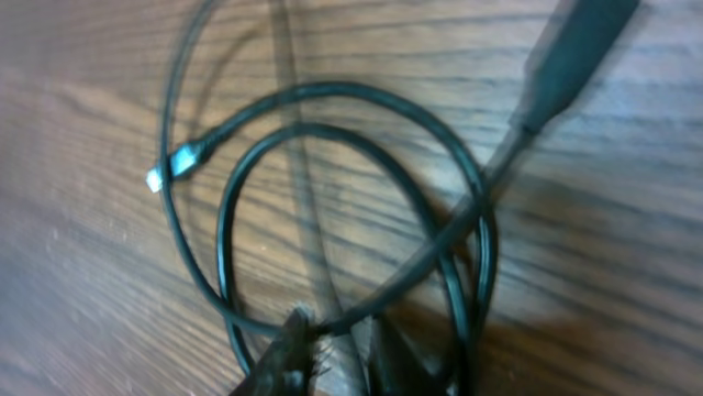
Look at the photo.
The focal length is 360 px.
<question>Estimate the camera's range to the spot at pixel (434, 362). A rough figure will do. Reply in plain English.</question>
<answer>Looks like 4 inches.</answer>
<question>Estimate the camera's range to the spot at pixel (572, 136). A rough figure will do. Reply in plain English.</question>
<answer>Looks like 3 inches.</answer>
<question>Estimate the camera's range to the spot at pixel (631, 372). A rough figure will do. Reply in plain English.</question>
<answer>Looks like 3 inches.</answer>
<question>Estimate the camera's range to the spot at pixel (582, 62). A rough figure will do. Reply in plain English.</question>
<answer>Looks like 3 inches.</answer>
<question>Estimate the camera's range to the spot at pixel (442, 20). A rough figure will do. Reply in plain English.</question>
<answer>Looks like 4 inches.</answer>
